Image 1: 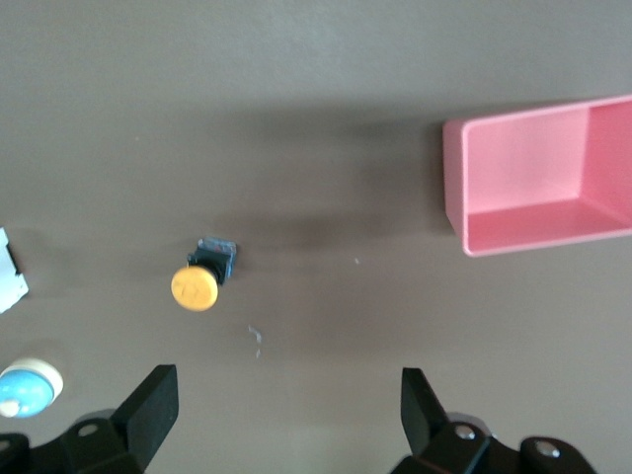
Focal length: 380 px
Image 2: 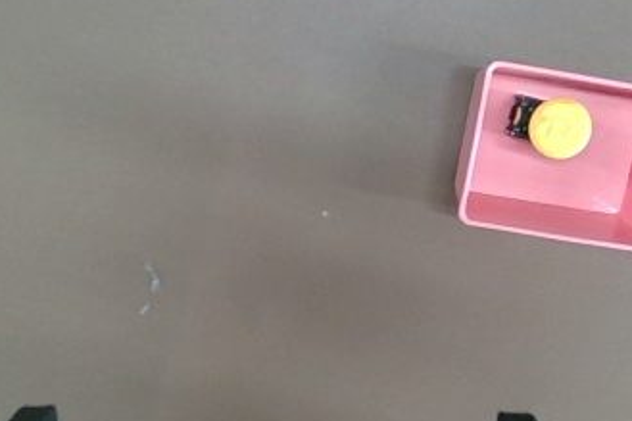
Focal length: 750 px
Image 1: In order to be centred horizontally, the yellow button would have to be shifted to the right.
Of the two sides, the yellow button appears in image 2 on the right.
